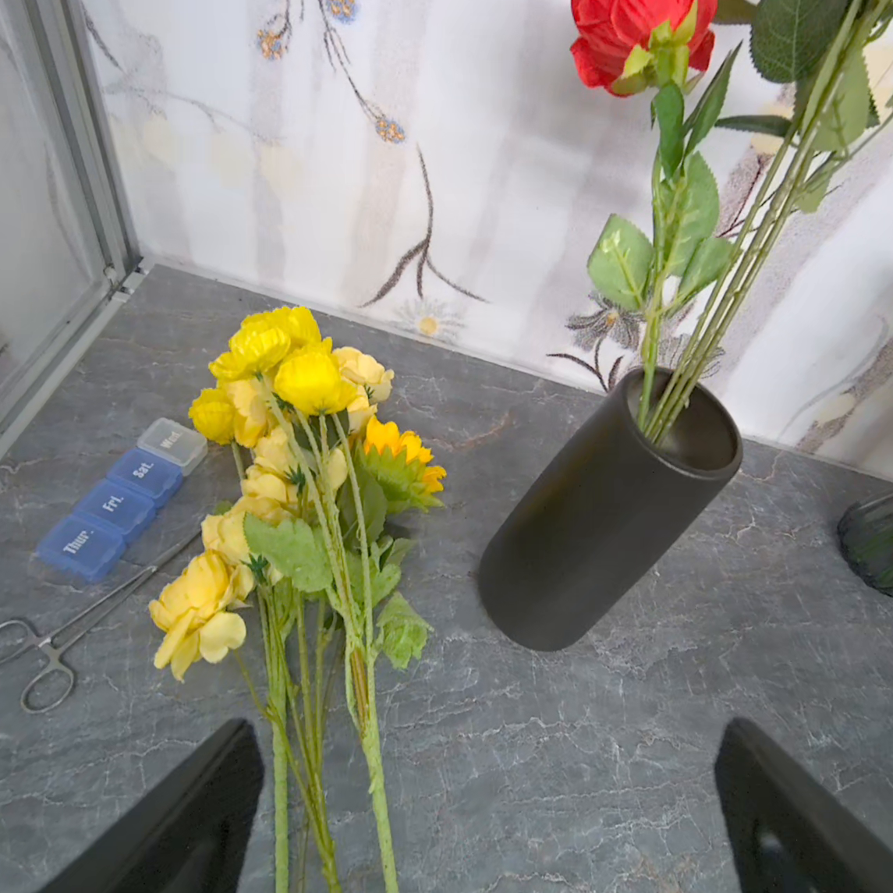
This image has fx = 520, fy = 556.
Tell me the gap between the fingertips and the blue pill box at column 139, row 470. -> Approximately 35.8 cm.
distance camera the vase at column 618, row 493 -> Around 26.7 cm.
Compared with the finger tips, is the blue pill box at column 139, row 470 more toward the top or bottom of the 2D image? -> The blue pill box at column 139, row 470 is closer to the top edge than the finger tips.
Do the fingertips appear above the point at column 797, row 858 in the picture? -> Yes.
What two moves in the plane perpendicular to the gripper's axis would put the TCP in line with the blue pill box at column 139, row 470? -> Move 23.6 cm left and 8.6 cm down.
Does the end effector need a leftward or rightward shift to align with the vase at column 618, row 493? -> Right, I think.
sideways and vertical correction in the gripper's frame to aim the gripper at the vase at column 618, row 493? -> Move 7.0 cm right and 5.1 cm down.
